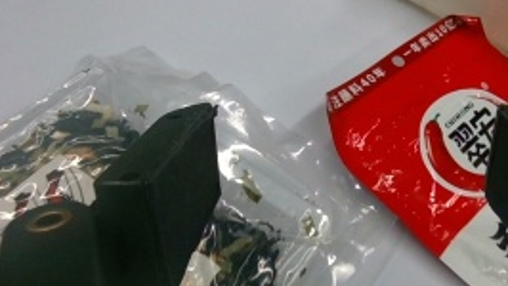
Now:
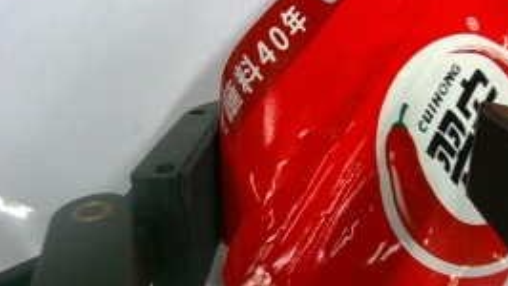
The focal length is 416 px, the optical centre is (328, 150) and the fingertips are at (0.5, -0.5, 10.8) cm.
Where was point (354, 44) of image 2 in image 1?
[411, 85]
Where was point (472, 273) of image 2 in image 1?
[468, 194]
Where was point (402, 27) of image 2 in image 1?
[440, 81]
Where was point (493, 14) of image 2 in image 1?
[498, 82]
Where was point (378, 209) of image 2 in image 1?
[417, 153]
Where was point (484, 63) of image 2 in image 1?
[489, 105]
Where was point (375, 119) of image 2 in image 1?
[420, 117]
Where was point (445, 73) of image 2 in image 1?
[465, 105]
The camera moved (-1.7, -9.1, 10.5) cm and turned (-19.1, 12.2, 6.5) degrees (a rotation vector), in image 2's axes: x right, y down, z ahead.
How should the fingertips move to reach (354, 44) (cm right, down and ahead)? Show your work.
In image 1: (411, 85)
Lens distortion: small
Without the rotation = (411, 85) rotated by (19.1, -12.2, -6.5) degrees = (308, -73)
Parallax in y = -73 − 44 = -117 px
Pixels from centre = -73 − 150 = -223 px
Depth = (focal length × move down − pixels from centre × move ahead) / parallax = (416 × (-9.1) − (-223) × 10.5) / (-117) = (-3785.6 − (-2341.5)) / (-117) = -1444.1 / (-117) = 12.3 cm
Right of the camera = (x − centre x) × depth / focal length = (354 − 328) × 12.3 / 416 = 0.8 cm
Down from the camera = (y − centre y) × depth / focal length = (44 − 150) × 12.3 / 416 = -3.1 cm
Offset = (right, down, depth) − fingertips = (0.8, -3.1, 12.3) − (0.5, -0.5, 10.8) = (0.3, -2.6, 1.5) cm
Between the fingers? no
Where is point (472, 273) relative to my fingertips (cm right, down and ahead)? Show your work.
In image 1: (468, 194)
Lens distortion: small
Without the rotation = (468, 194) rotated by (19.1, -12.2, -6.5) degrees = (372, 43)
Parallax in y = 43 − 273 = -230 px
Pixels from centre = 43 − 150 = -107 px
Depth = (focal length × move down − pixels from centre × move ahead) / parallax = (416 × (-9.1) − (-107) × 10.5) / (-230) = (-3785.6 − (-1123.5)) / (-230) = -2662.1 / (-230) = 11.6 cm
Right of the camera = (x − centre x) × depth / focal length = (472 − 328) × 11.6 / 416 = 4.0 cm
Down from the camera = (y − centre y) × depth / focal length = (273 − 150) × 11.6 / 416 = 3.4 cm
Offset = (right, down, depth) − fingertips = (4.0, 3.4, 11.6) − (0.5, -0.5, 10.8) = (3.5, 3.9, 0.8) cm
Between the fingers? no
